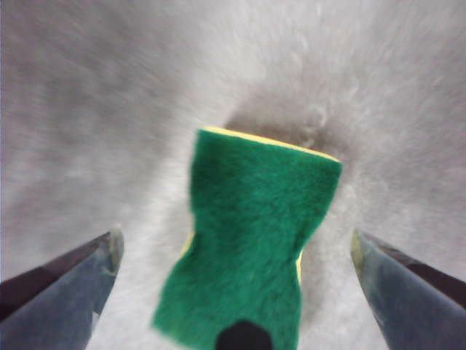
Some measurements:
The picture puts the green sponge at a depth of 143 mm.
